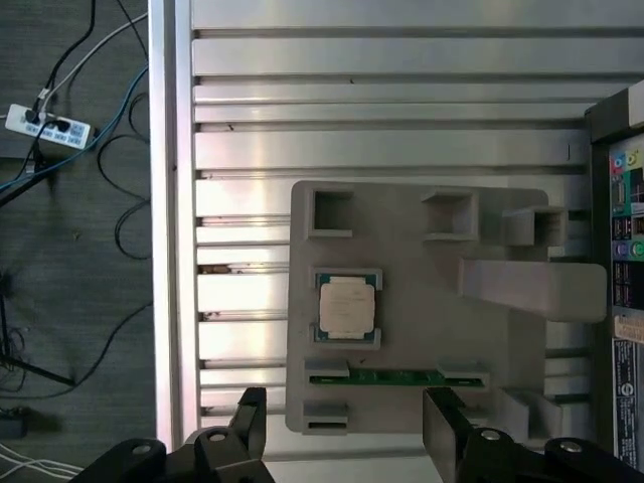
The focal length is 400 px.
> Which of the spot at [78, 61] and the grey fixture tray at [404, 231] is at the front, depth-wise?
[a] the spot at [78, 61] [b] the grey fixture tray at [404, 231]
b
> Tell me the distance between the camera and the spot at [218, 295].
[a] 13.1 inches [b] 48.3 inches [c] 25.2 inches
a
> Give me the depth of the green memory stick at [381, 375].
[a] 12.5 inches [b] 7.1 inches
a
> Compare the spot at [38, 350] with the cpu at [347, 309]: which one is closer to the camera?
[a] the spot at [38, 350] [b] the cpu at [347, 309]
b
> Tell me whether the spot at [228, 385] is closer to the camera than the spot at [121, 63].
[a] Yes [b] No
a
